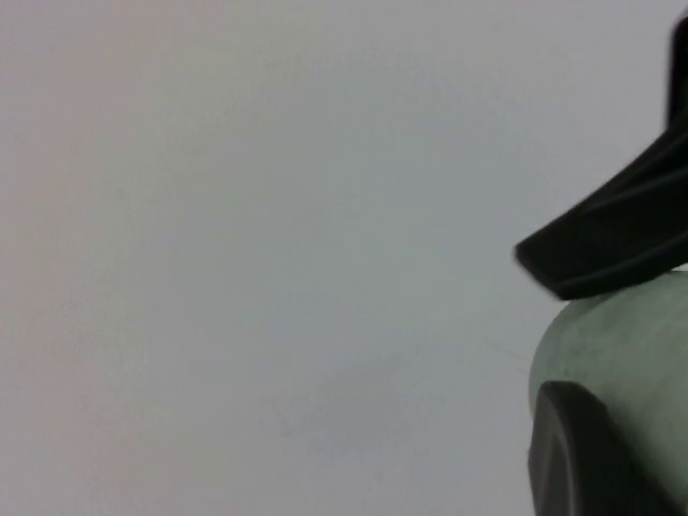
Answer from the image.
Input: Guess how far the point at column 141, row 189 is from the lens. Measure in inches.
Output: ~19 inches.
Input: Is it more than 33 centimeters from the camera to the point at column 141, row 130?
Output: Yes.
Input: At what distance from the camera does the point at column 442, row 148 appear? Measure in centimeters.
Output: ~54 centimeters.
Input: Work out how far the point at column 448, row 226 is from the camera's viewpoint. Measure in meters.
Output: ~0.56 meters.
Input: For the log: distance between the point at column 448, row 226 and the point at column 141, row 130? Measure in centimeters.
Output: ~26 centimeters.
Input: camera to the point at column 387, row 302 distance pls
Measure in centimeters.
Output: ~55 centimeters.
